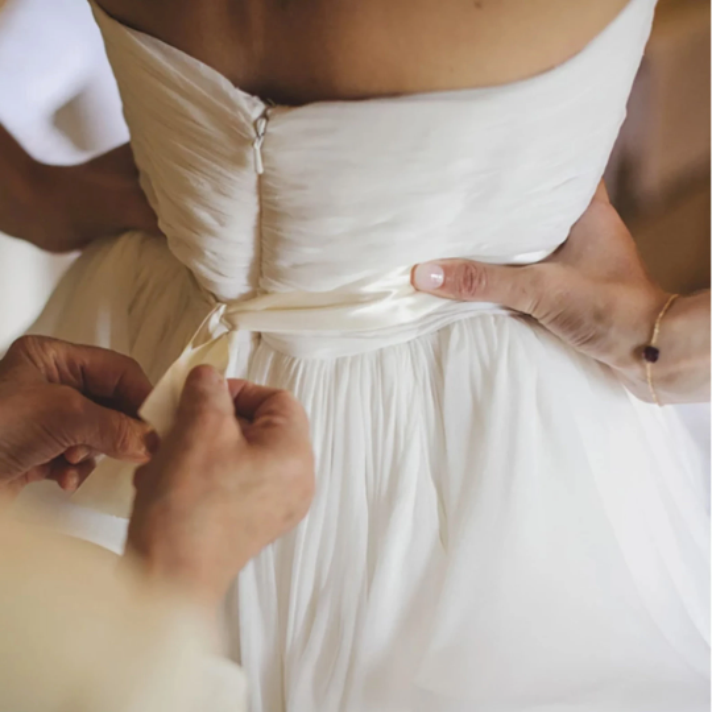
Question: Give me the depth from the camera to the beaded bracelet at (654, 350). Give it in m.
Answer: 0.545 meters

